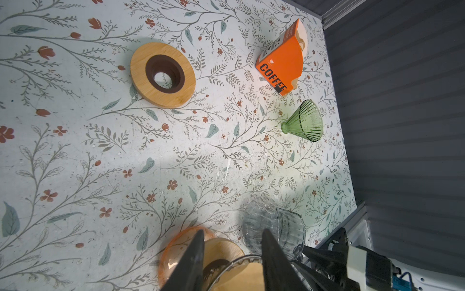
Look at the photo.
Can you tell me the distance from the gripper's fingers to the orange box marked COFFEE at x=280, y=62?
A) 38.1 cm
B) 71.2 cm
A
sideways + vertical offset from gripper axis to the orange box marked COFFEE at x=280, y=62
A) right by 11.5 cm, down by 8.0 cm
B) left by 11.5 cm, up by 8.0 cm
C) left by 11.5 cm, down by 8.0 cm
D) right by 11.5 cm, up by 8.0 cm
D
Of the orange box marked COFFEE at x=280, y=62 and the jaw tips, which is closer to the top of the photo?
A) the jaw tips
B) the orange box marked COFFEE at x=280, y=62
B
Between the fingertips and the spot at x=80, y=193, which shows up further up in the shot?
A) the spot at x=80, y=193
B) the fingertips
A
